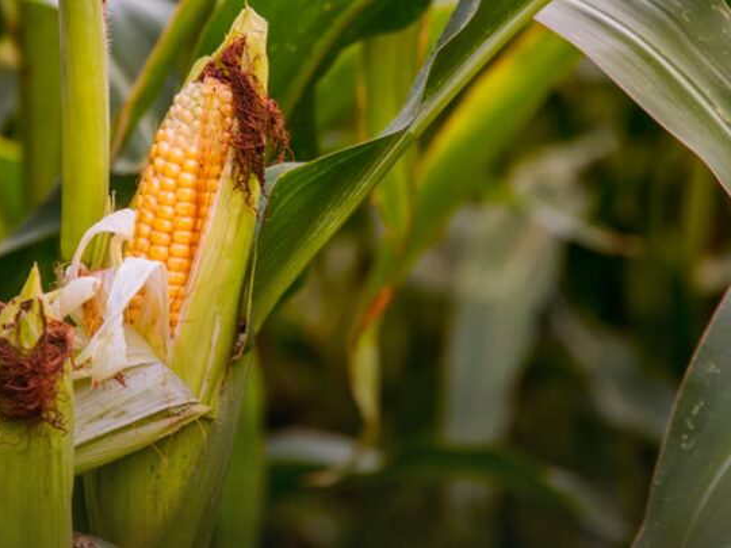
The z-distance from the camera to the corn cob @ x=183, y=180 is 74 centimeters.
The 3D distance between the small corn ear tip @ x=23, y=357 and the green husk @ x=8, y=451 comes to 4 centimeters.
